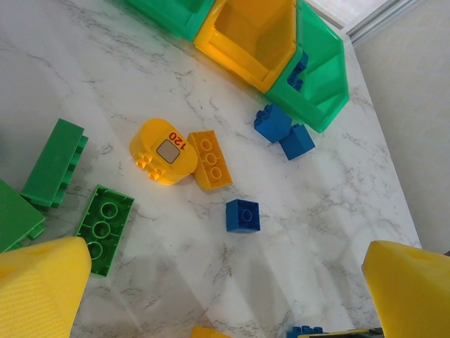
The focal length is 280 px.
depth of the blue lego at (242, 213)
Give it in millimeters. 296 mm from the camera.
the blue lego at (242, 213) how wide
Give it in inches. 1.4 in, roughly.
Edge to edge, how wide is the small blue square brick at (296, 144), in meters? Probably around 0.041 m.
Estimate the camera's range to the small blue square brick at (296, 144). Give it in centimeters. The small blue square brick at (296, 144) sits about 39.0 cm away.
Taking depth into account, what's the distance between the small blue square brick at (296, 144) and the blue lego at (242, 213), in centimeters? Straight line: 14.8 cm.
